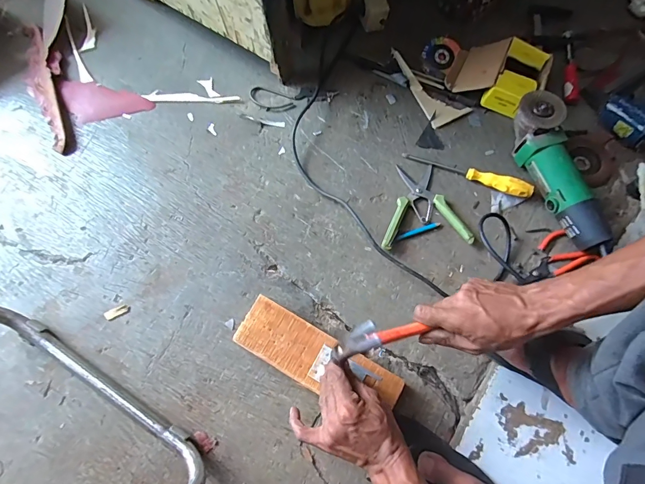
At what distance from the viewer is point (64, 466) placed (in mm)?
509

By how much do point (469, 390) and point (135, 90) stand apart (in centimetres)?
78.1

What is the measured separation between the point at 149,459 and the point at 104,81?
0.67 m

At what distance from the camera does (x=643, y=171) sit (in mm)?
619

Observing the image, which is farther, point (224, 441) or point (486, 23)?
point (486, 23)

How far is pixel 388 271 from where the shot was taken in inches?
23.55

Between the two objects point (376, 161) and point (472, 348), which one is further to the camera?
point (376, 161)

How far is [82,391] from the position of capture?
0.54 meters

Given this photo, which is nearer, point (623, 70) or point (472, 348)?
point (472, 348)

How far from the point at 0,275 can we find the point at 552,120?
919mm

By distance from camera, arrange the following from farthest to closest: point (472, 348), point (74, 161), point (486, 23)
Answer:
point (486, 23) → point (74, 161) → point (472, 348)

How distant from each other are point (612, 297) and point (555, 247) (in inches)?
10.31

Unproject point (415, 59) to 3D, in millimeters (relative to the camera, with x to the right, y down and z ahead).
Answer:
(180, -352, 724)

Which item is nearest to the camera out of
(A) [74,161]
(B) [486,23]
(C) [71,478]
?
(C) [71,478]

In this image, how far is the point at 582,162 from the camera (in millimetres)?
658

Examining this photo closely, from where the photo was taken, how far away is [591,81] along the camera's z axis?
0.72 meters

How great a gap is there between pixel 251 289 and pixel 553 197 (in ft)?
1.65

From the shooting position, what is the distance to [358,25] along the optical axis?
0.73 meters

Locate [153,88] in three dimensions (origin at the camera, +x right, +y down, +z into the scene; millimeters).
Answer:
(-322, -293, 712)

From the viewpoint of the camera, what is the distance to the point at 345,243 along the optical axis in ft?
2.01

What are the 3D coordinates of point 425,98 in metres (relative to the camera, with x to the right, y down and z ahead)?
(0.194, -0.269, 0.703)

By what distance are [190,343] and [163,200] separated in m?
0.25

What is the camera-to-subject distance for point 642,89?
70.2cm
